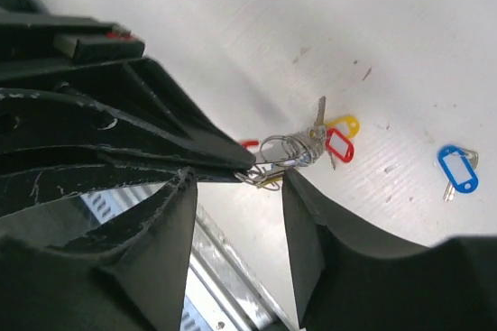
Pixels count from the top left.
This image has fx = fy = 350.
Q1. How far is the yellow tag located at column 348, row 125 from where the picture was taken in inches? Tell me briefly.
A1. I'd estimate 14.1 inches.

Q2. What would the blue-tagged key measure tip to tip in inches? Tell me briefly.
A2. I'd say 2.0 inches.

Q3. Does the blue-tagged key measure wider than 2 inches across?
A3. nope

